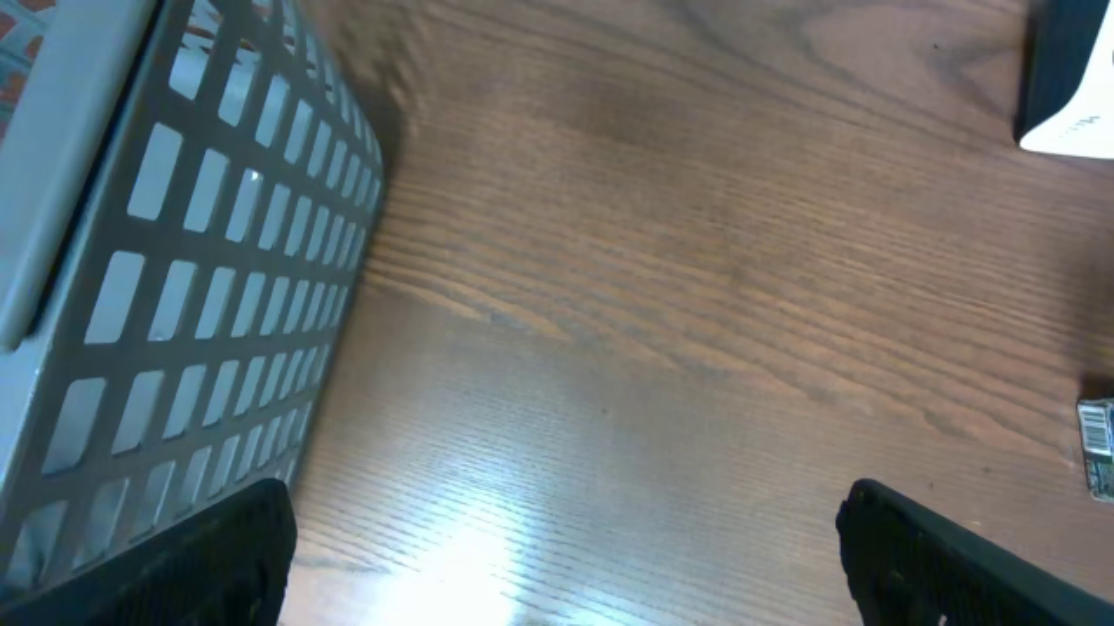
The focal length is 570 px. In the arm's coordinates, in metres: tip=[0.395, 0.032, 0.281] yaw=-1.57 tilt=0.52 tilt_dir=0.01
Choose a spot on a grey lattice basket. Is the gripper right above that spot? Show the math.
Grey lattice basket: at (183, 240)
Spot straight below the gripper: (558, 391)
Gap right in the picture ≈ -0.119 m
Gap up in the picture ≈ 0.060 m
Picture right, in the arm's axes = (cos(yaw), sin(yaw)) = (cos(-1.57), sin(-1.57)) = (0.001, -1.000)
Picture up, in the arm's axes = (-sin(yaw), cos(yaw)) = (1.000, 0.001)
Move = gap right * picture right + gap up * picture up = -0.119 * (0.001, -1.000) + 0.060 * (1.000, 0.001) = (0.060, 0.119) m
Target = tip + move = (0.395, 0.032) + (0.060, 0.119) = (0.455, 0.151) m
Distance to move = sqrt(0.060^2 + 0.119^2) = 0.133 m
Lined up (within 0.02 m)? 0.133 >= 0.02, so no
